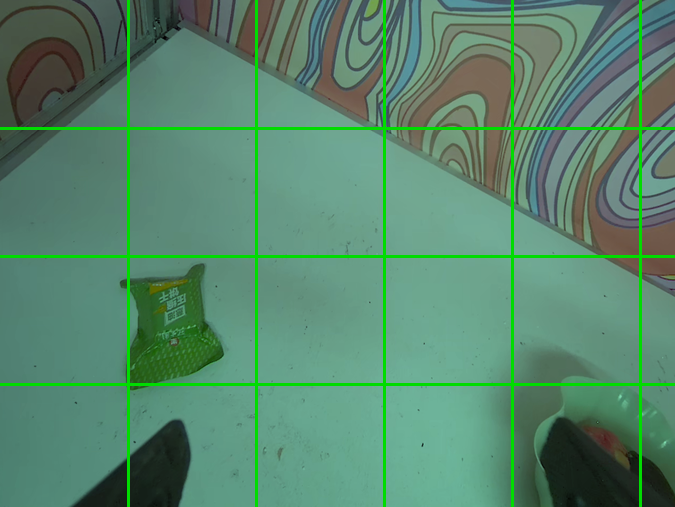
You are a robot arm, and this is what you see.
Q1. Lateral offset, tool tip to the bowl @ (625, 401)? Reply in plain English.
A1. Approximately 11 inches to the right.

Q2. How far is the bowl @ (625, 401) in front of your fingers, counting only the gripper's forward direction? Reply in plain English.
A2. 8 inches.

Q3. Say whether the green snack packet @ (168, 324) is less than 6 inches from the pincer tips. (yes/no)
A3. No.

